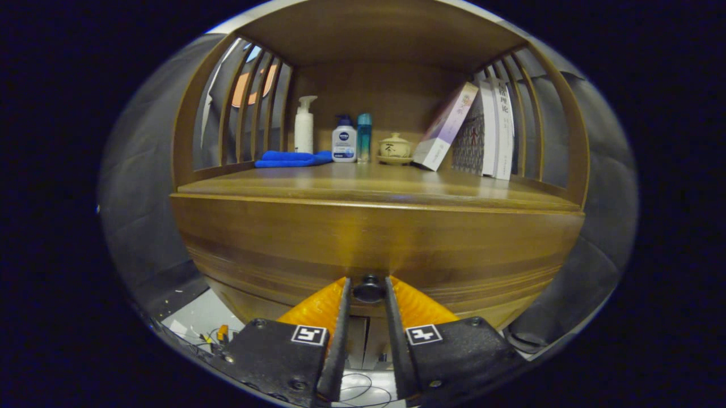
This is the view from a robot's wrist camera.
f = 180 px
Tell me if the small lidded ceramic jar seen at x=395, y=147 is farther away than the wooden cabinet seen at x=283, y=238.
Yes.

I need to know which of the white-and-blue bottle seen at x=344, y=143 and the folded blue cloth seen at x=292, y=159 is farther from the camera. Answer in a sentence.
Of the white-and-blue bottle seen at x=344, y=143 and the folded blue cloth seen at x=292, y=159, the camera is farther from the white-and-blue bottle.

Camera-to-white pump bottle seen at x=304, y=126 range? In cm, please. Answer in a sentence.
The image puts the white pump bottle seen at x=304, y=126 at a depth of 36.5 cm.

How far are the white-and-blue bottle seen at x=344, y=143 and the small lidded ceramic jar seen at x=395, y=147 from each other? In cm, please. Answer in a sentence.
As the crow flies, the white-and-blue bottle seen at x=344, y=143 to the small lidded ceramic jar seen at x=395, y=147 is 12.7 cm.

